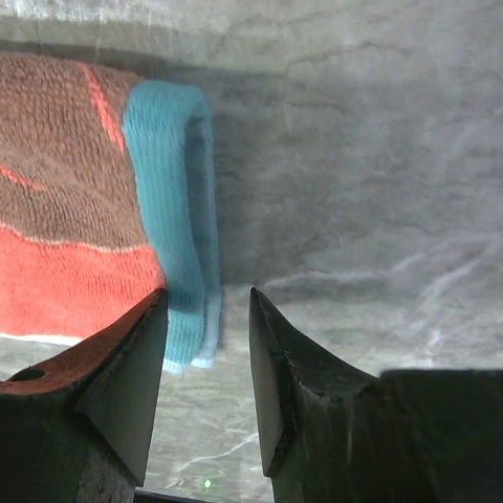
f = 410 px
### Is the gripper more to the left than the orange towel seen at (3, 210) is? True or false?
False.

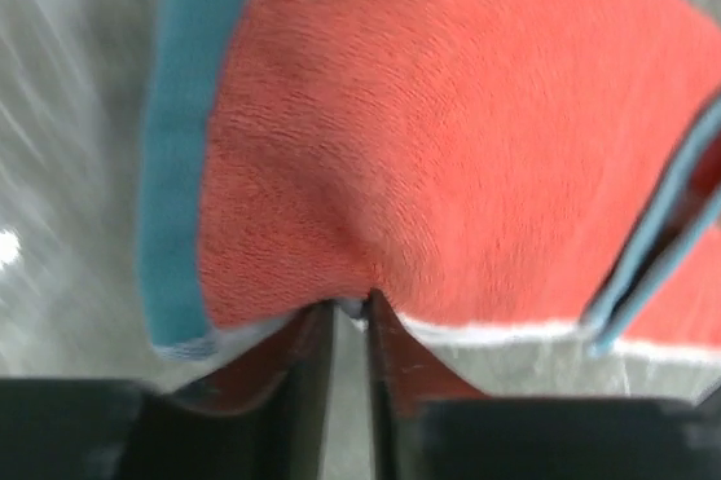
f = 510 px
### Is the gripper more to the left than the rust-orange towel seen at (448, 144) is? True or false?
True.

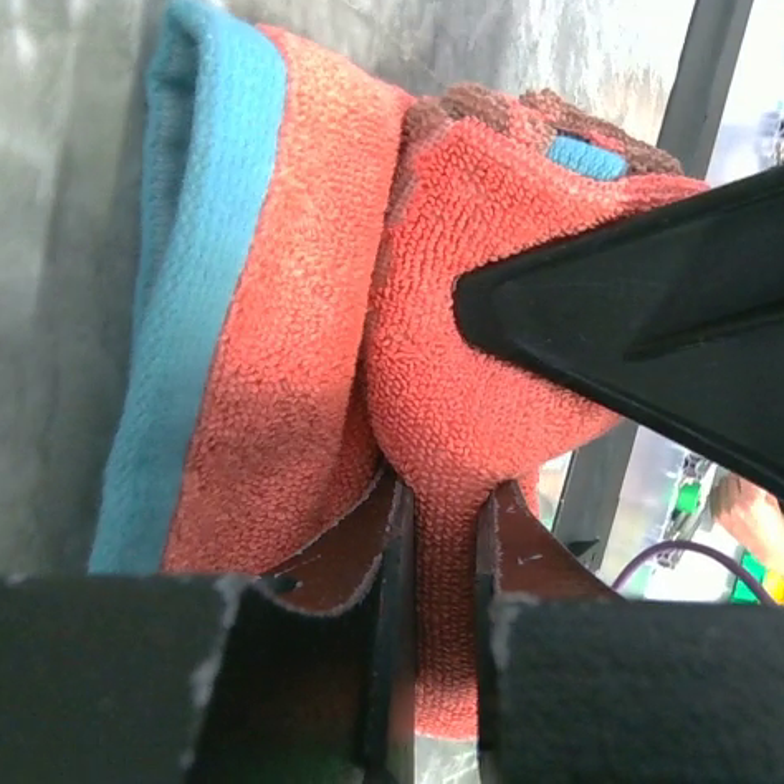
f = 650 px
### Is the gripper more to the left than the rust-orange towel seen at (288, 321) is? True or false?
False.

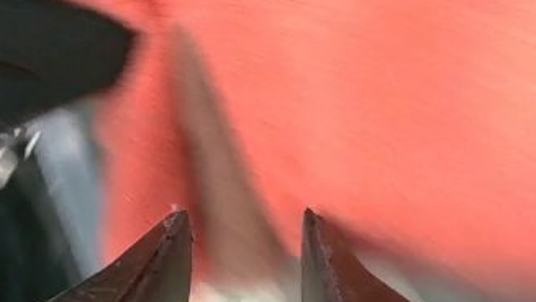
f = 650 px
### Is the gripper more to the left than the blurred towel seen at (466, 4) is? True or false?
True.

